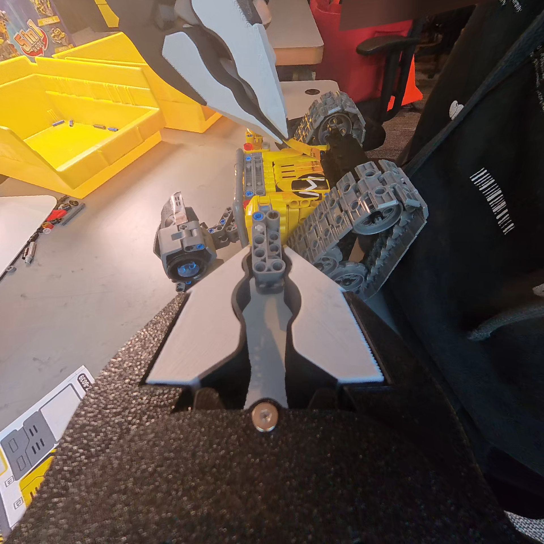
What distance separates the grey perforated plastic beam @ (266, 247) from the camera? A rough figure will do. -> 11 cm
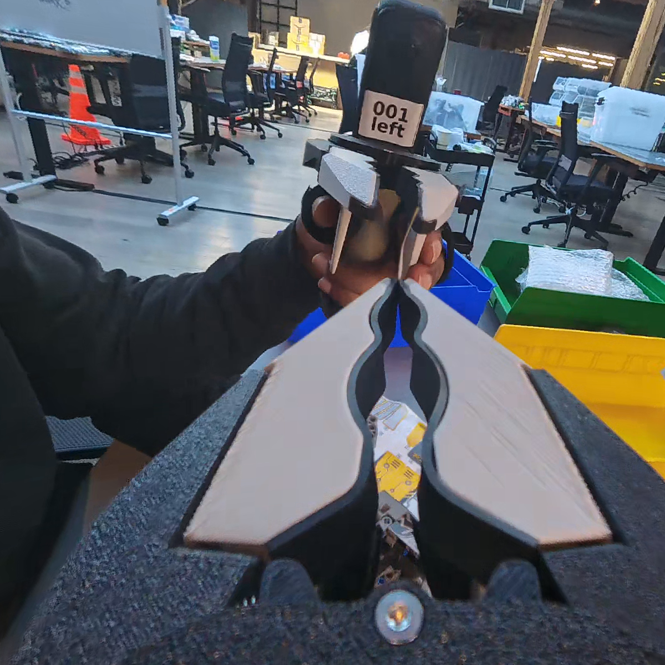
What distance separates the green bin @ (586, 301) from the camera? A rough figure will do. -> 61 cm
